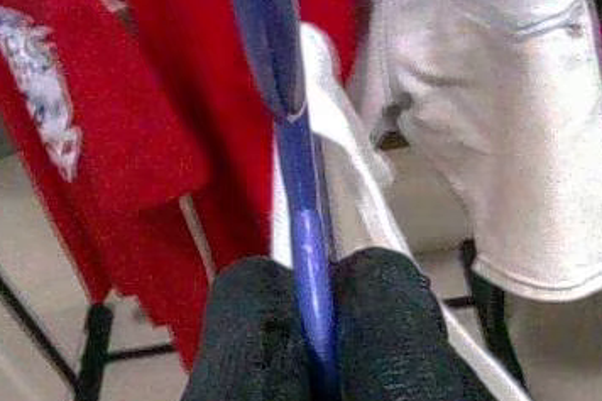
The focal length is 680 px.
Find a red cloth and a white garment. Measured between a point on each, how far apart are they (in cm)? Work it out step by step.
Red cloth: at (5, 12), depth ≈ 61.1 cm
White garment: at (479, 60), depth ≈ 53.5 cm
Gap across the image ≈ 41.0 cm
Depth gap = 61.1 - 53.5 = 7.6 cm
Distance = sqrt(gap across the image^2 + depth gap^2) = sqrt(41.0^2 + 7.6^2) = 41.7 cm
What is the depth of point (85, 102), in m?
0.556
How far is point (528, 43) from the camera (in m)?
0.488
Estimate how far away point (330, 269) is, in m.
0.089
